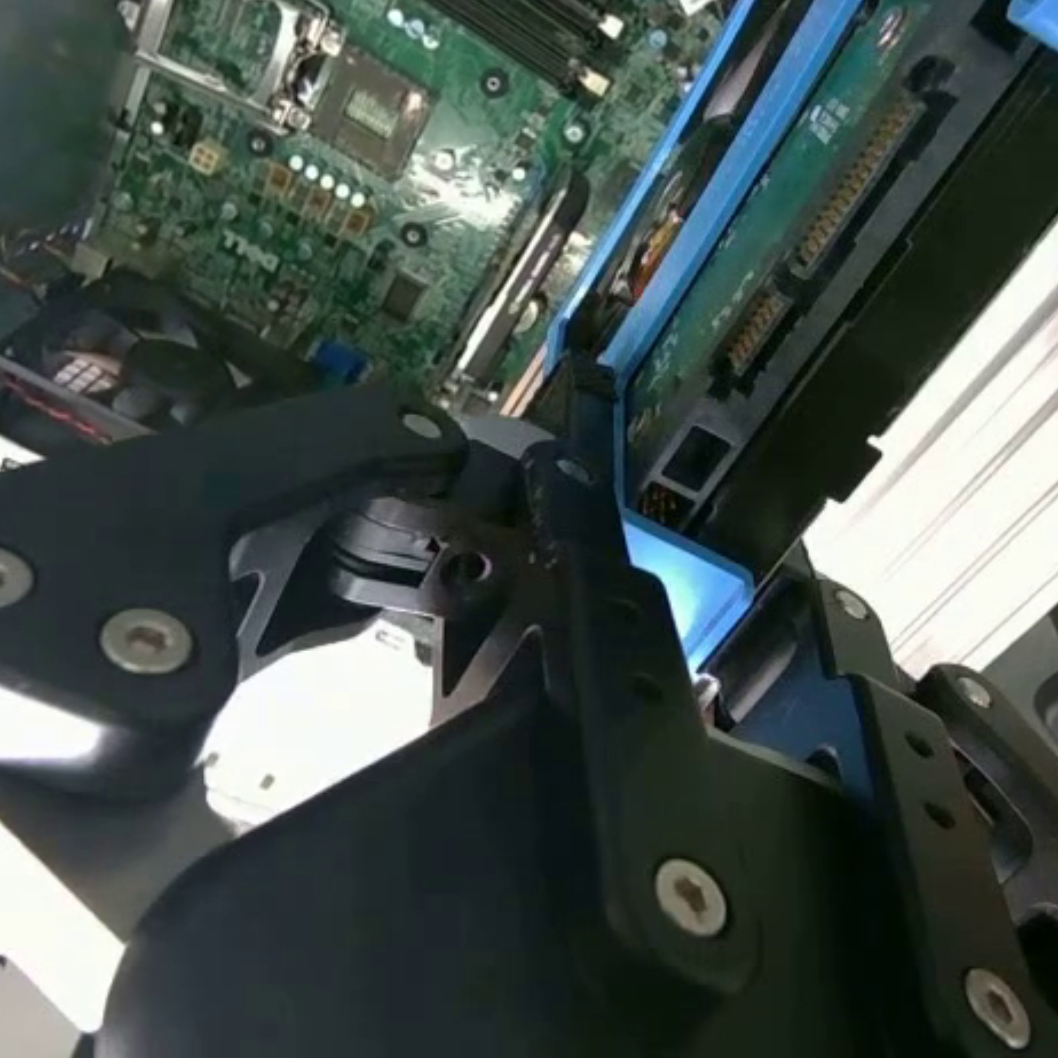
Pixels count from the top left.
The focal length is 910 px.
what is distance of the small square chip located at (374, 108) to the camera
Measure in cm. 37.9 cm.
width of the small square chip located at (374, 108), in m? 0.041 m.
